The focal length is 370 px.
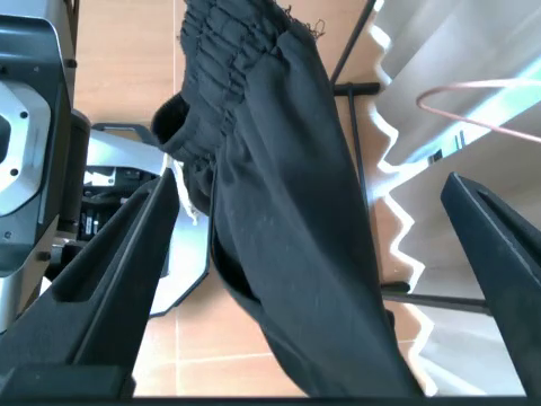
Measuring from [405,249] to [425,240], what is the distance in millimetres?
143

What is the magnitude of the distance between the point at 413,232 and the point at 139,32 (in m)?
1.22

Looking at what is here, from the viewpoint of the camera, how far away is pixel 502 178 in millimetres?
780

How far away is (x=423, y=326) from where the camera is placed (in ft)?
3.98

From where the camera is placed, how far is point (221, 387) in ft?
3.80

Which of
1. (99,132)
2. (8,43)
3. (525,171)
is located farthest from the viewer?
(99,132)

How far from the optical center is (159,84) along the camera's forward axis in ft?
4.28

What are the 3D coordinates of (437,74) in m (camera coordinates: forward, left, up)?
(1.011, -0.480, 0.368)

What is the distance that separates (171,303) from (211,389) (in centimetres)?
38.7

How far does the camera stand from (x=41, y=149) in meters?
0.38

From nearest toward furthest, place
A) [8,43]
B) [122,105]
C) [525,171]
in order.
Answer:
[8,43] < [525,171] < [122,105]

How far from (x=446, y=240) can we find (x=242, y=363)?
2.433ft

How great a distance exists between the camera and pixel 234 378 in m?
1.17

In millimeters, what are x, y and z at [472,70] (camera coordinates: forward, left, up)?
(889, -513, 337)

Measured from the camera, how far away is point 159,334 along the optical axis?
3.878 ft

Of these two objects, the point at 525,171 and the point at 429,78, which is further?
the point at 429,78

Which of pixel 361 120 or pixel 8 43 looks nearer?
pixel 8 43

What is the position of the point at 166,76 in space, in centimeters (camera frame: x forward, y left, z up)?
(131.1, 37.7, 45.9)

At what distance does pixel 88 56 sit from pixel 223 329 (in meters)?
1.07

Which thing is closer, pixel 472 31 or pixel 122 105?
pixel 472 31

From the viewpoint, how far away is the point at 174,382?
115.5 cm

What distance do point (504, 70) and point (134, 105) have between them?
1117 mm

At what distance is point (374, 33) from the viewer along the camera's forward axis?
142.7cm
